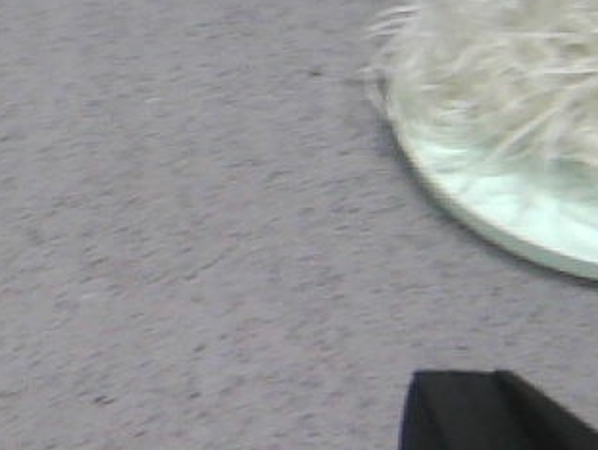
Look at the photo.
How far off is pixel (85, 277) from whoever took this picture?
A. 35.9 centimeters
B. 78.9 centimeters
Answer: A. 35.9 centimeters
Compute the depth of pixel (533, 64) in camera coordinates.
A. 75.2 centimeters
B. 36.5 centimeters
C. 17.7 centimeters
Answer: B. 36.5 centimeters
distance from pixel (8, 25) to pixel (533, 183)?
A. 40.3 centimeters
B. 26.6 centimeters
Answer: B. 26.6 centimeters
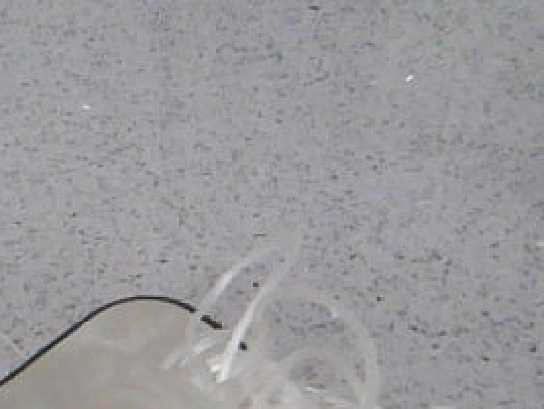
How far off is pixel (122, 138) from whoever took this picture?
A. 51.1 centimeters
B. 35.5 centimeters
Answer: B. 35.5 centimeters
Compute the depth of pixel (423, 63) in camera coordinates.
A. 19.5 centimeters
B. 156.5 centimeters
C. 78.2 centimeters
D. 39.1 centimeters
Answer: D. 39.1 centimeters
distance from pixel (493, 323) to pixel (291, 205)?
A. 2.2 centimeters
B. 7.6 centimeters
C. 4.1 centimeters
Answer: B. 7.6 centimeters
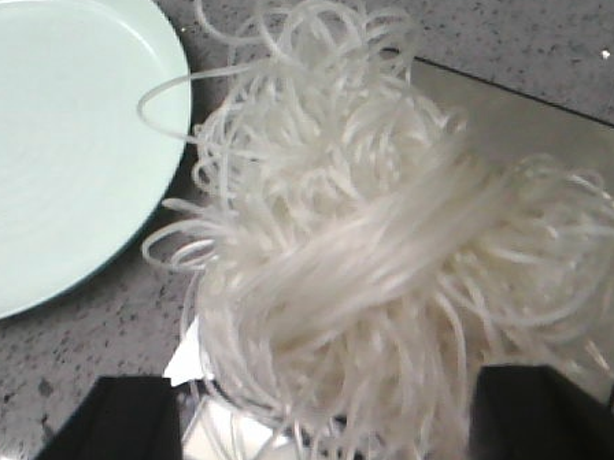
How far off is pixel (387, 266) from whoever took this picture?
A. 16.9 centimeters
B. 28.3 centimeters
Answer: A. 16.9 centimeters
Compute the depth of pixel (39, 15) in camera coordinates.
A. 33.3 centimeters
B. 17.1 centimeters
C. 64.9 centimeters
D. 8.8 centimeters
Answer: A. 33.3 centimeters
distance from pixel (588, 425) to pixel (468, 275)?
A. 20.9 centimeters
B. 9.6 centimeters
Answer: B. 9.6 centimeters
